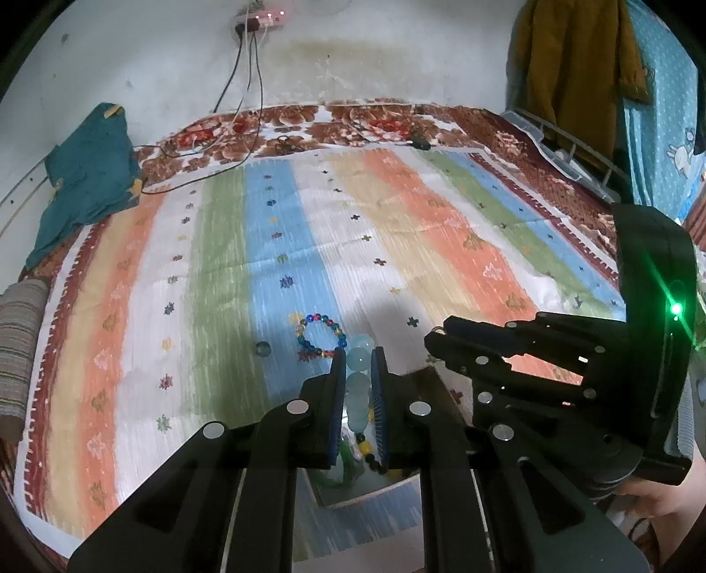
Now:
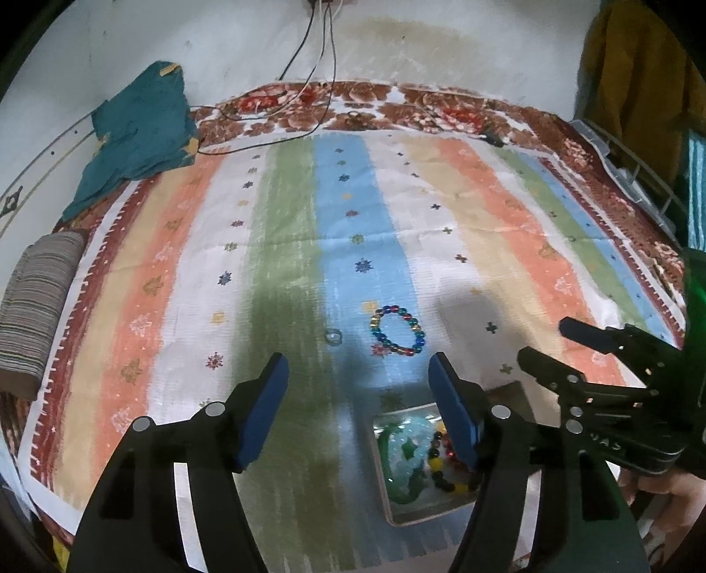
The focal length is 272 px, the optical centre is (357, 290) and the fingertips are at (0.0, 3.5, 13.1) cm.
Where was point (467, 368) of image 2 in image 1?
[390, 361]
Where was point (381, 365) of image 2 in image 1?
[307, 368]
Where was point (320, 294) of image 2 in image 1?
[250, 312]
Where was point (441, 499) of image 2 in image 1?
[377, 482]
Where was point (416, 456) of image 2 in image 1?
[345, 444]
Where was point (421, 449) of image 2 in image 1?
[348, 438]
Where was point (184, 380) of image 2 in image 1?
[143, 402]
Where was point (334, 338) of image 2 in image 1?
[264, 350]
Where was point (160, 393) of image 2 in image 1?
[125, 417]
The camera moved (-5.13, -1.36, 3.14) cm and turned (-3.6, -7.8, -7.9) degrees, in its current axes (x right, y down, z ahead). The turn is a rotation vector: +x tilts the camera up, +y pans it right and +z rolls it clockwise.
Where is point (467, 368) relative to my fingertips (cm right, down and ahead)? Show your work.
Same point in image 1: (390, 361)
Lens distortion: too large to triangulate
Depth: about 27.7 cm
Right of the camera: about 12.2 cm
Down from the camera: about 8.6 cm
Offset = (right, down, depth) - fingertips = (12.2, 8.6, 27.7) - (0.0, 3.5, 13.1) = (12.2, 5.1, 14.6) cm
Between the fingers? no
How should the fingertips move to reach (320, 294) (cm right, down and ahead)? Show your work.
Same point in image 1: (250, 312)
Lens distortion: too large to triangulate
Depth: about 32.7 cm
Right of the camera: about -4.6 cm
Down from the camera: about 0.4 cm
Offset = (right, down, depth) - fingertips = (-4.6, 0.4, 32.7) - (0.0, 3.5, 13.1) = (-4.6, -3.1, 19.6) cm
Between the fingers? no
